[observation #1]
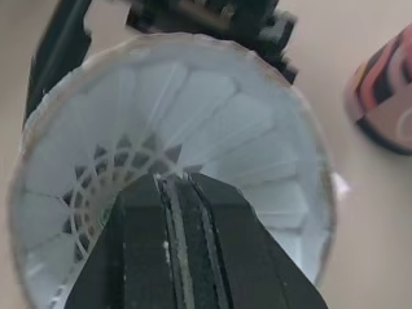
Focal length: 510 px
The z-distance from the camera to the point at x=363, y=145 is 30 cm.
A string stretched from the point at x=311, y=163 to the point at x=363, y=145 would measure 20 cm.
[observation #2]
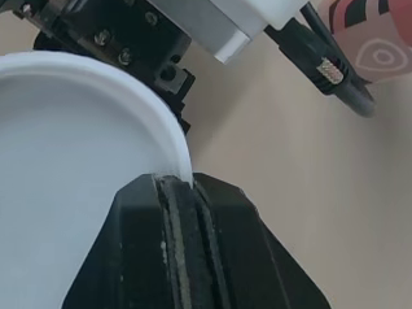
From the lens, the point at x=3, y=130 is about 9 cm away.
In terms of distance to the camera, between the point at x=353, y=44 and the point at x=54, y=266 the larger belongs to the point at x=353, y=44.
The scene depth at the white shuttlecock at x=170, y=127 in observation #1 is 12 cm.
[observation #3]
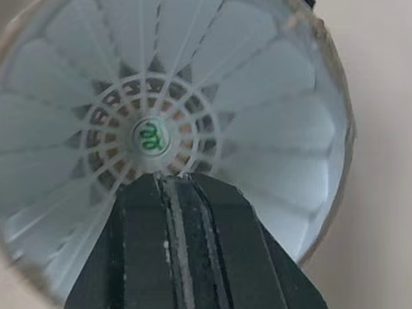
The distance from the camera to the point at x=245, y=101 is 12 cm.
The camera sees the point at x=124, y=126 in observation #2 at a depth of 10 cm.
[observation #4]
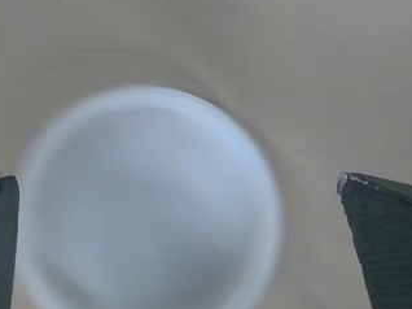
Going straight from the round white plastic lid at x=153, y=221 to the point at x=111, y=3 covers 6 cm.
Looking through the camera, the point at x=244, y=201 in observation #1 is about 8 cm away.
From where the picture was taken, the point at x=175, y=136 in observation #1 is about 12 cm away.
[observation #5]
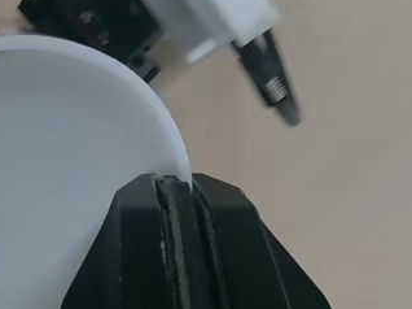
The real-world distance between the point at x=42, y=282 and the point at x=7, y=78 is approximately 4 cm.
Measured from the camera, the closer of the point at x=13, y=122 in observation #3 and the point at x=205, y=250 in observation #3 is the point at x=205, y=250 in observation #3.
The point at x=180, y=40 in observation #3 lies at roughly 11 cm from the camera.
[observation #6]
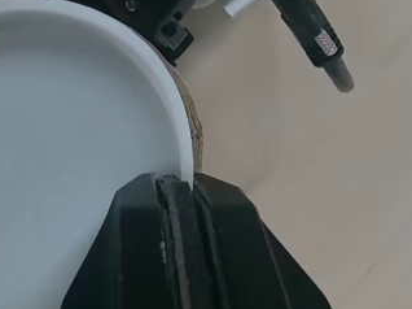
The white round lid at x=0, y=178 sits 10 cm from the camera.
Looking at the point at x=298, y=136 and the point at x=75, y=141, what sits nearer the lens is the point at x=75, y=141.
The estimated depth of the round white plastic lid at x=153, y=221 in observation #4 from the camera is 12 cm.
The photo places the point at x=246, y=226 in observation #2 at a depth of 7 cm.
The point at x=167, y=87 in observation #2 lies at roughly 17 cm from the camera.
